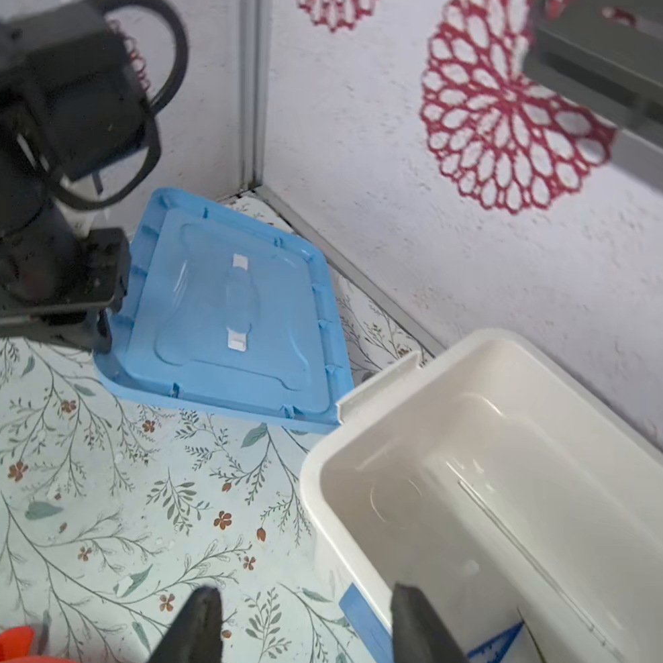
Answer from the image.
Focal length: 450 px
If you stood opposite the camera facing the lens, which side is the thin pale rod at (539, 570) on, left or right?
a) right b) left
b

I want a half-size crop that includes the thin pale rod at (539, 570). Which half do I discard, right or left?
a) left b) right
a

